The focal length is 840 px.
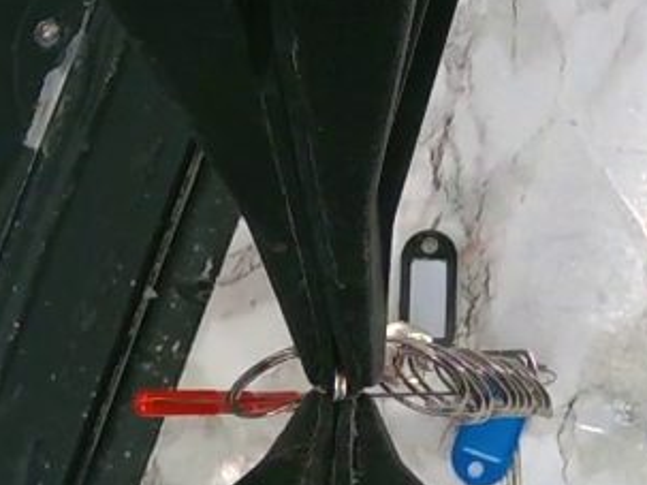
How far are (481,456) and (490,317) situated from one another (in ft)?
0.173

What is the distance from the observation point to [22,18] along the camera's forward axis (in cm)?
37.4

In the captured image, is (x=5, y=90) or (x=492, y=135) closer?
(x=492, y=135)

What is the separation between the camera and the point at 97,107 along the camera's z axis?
1.187 ft

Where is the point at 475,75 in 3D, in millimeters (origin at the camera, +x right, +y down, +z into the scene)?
(61, -66, 337)

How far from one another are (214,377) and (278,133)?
0.771 feet

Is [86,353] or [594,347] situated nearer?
[594,347]

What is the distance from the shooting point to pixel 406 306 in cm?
32.4

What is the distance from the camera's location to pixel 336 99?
0.346 ft

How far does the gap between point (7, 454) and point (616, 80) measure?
0.287 metres

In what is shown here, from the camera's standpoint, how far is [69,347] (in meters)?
0.347

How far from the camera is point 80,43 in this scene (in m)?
0.367

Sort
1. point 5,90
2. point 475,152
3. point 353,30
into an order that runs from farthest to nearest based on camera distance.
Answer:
1. point 5,90
2. point 475,152
3. point 353,30

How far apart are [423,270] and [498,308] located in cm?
3.2

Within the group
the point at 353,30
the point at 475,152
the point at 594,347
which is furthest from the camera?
the point at 475,152

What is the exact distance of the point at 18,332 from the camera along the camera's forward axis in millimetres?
351

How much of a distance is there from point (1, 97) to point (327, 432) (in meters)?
0.295

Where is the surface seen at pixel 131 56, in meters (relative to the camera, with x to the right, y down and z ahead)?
(-0.080, -0.078, 0.364)

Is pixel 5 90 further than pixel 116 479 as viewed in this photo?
Yes

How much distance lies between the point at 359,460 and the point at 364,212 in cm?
3.4

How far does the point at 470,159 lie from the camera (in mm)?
331

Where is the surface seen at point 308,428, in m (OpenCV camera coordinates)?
(-0.002, 0.028, 0.126)

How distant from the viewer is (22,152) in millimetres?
363
